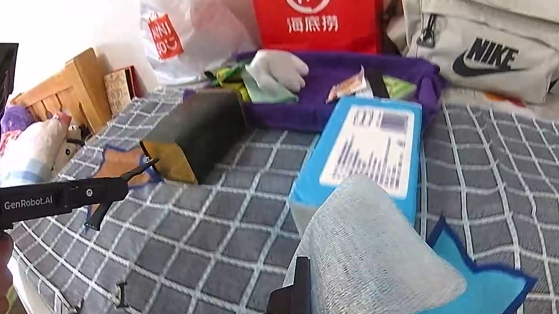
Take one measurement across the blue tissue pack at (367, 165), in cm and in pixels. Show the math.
Actual size ≈ 9.4 cm
Opposite edges: (303, 165), (421, 165)
Apparent size = 421 − 303 = 118 px
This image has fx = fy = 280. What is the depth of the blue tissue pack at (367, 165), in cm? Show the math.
Depth = focal length × actual size ÷ apparent size = 280 × 9.4 ÷ 118 = 22.3 cm
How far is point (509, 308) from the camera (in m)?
0.163
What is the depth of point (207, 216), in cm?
27.2
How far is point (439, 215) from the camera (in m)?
0.242
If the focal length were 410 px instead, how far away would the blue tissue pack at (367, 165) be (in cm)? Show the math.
Depth = focal length × actual size ÷ apparent size = 410 × 9.4 ÷ 118 = 32.7 cm
